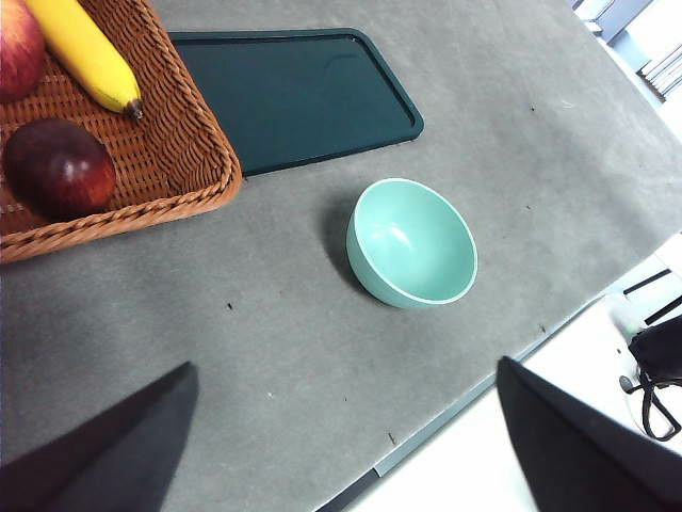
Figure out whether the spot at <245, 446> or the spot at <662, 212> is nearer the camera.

The spot at <245, 446>

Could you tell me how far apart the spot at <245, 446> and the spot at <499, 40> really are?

Around 71.0 centimetres

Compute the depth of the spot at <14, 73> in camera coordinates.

Around 32.1 centimetres

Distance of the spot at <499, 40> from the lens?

Around 76.3 centimetres

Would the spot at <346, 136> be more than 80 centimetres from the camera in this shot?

No

